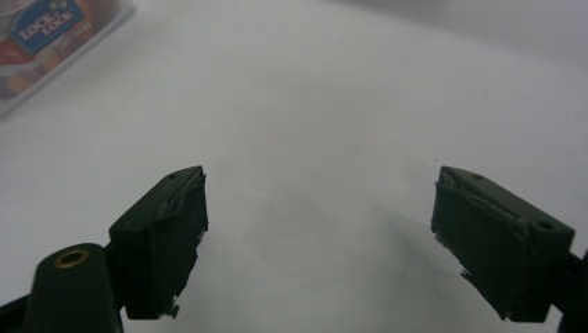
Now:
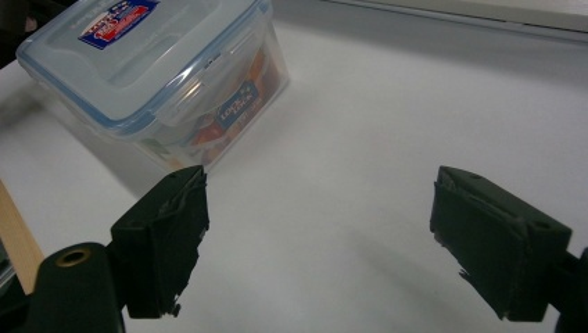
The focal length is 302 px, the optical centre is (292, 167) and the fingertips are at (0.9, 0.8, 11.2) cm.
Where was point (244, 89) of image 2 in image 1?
[57, 3]
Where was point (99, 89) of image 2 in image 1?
out of view
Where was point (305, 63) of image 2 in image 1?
out of view
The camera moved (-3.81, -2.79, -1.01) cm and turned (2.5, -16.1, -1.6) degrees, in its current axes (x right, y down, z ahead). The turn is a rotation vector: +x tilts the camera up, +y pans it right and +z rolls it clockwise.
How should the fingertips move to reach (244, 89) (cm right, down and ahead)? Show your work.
Same point in image 1: (57, 3)
Lens distortion: small
With the camera's turn undone = (57, 3) rotated by (-2.5, 16.1, 1.6) degrees = (178, 38)
Shift in x = 178 - 244 = -66 px
Pixels from centre = 178 - 292 = -114 px
Depth = (focal length * move right - pixels from centre * move ahead) / shift = (302 * (-3.81) - (-114) * (-1.01)) / (-66) = (-1150.62 - 115.14) / (-66) = -1265.76 / (-66) = 19.2 cm
Right of the camera = (x - centre x) * depth / focal length = (244 - 292) * 19.2 / 302 = -3.1 cm
Down from the camera = (y - centre y) * depth / focal length = (89 - 167) * 19.2 / 302 = -5.0 cm
From the fingertips = (right, down, depth) - fingertips = (-3.1, -5.0, 19.2) - (0.9, 0.8, 11.2) = (-4.0, -5.8, 8.0) cm
Between the fingers? no
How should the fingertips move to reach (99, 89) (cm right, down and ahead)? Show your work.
Same point in image 1: out of view, so can't triangulate
Estimated depth: about 16.6 cm
Right of the camera: about -10.8 cm
Down from the camera: about -4.3 cm
From the fingertips = (right, down, depth) - fingertips = (-10.8, -4.3, 16.6) - (0.9, 0.8, 11.2) = (-11.7, -5.1, 5.4) cm
Between the fingers? no
